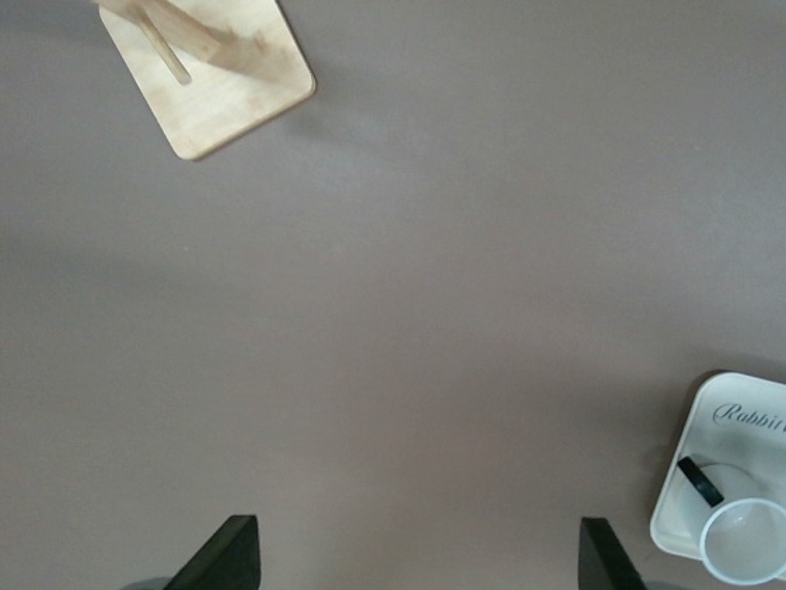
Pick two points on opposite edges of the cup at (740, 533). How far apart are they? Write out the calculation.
Physical size ≈ 12.7 cm
Opposite edges: (688, 478), (779, 573)
Apparent size = √((779 − 688)² + (573 − 478)²) = 132 px
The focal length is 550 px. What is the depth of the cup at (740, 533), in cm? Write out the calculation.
Distance from the camera = focal length × physical size ÷ apparent size = 550 × 12.7 ÷ 132 = 52.9 cm
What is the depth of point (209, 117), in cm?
53.9
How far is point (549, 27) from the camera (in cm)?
51.1
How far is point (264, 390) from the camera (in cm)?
60.9
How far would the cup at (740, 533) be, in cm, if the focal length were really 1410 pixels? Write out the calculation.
Distance from the camera = focal length × physical size ÷ apparent size = 1410 × 12.7 ÷ 132 = 135.7 cm
